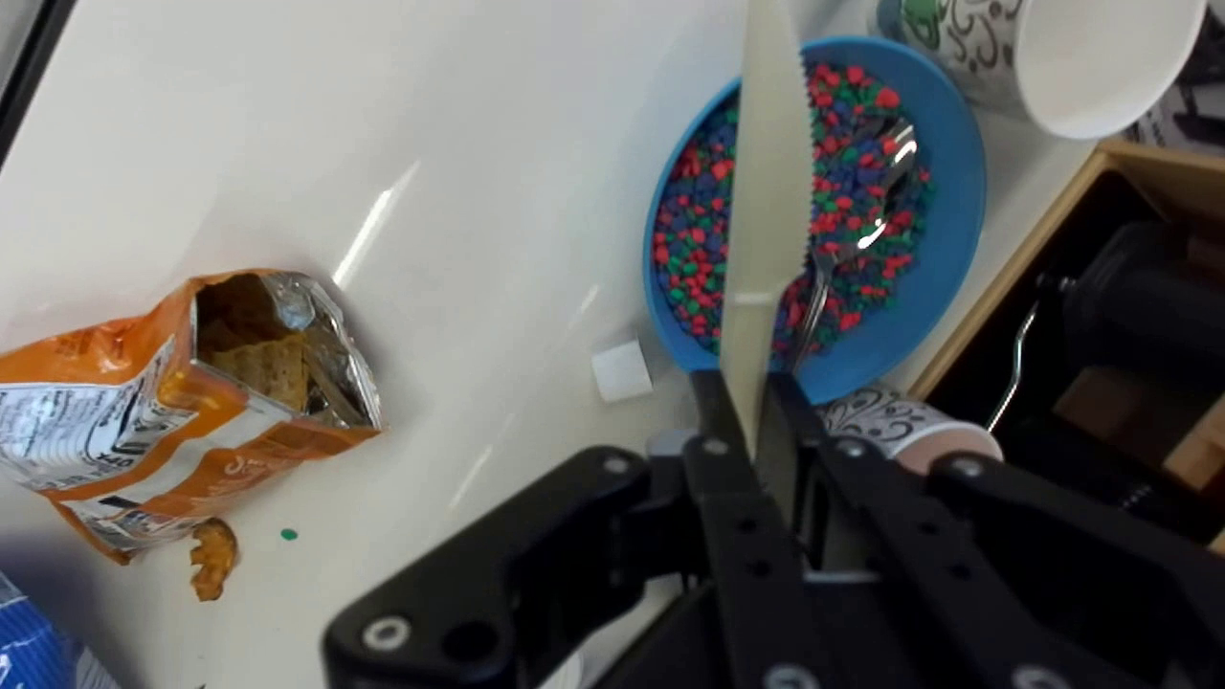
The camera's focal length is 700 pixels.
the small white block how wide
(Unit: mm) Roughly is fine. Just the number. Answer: 29
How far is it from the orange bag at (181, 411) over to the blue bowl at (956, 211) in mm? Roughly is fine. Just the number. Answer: 331
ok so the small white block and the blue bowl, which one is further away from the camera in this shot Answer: small white block
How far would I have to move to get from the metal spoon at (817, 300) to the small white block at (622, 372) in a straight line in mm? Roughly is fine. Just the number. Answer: 109
